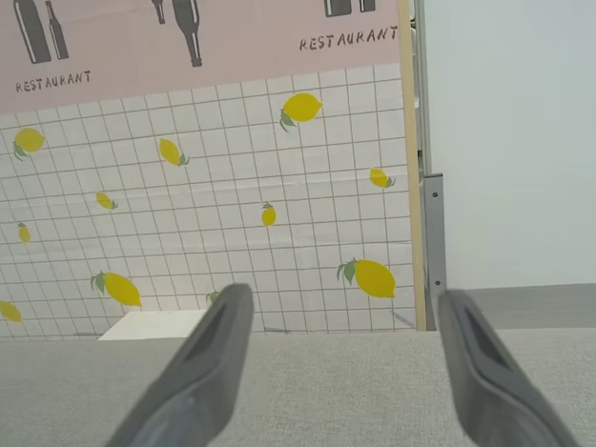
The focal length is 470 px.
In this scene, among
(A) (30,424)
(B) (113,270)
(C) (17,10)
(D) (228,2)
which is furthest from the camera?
(B) (113,270)

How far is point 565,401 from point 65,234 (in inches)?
41.26

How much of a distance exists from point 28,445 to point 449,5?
0.94 metres

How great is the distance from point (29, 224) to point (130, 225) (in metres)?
0.25

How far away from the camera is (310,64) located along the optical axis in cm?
85.9

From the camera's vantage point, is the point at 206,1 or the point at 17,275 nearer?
the point at 206,1

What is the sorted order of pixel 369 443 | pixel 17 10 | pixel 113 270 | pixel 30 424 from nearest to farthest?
pixel 369 443 < pixel 30 424 < pixel 17 10 < pixel 113 270

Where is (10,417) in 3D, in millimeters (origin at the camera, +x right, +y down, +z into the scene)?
(-250, 169, 415)

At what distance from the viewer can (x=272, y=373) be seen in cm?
42.6

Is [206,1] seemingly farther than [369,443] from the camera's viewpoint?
Yes

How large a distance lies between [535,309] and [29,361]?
1010mm

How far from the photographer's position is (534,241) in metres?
1.01

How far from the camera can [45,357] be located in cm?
52.6

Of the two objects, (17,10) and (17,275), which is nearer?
(17,10)

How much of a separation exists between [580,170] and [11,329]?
138.9 cm

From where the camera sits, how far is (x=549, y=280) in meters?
1.04

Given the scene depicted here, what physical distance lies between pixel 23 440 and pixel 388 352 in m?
0.32

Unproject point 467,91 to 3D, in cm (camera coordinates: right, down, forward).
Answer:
(34.4, -26.4, 94.8)

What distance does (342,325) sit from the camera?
3.296 ft

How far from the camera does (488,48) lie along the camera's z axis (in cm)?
91.6

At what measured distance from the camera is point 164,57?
0.91 meters

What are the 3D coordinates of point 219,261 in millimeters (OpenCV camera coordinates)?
(-162, 82, 1026)

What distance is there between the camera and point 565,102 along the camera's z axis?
0.91 metres
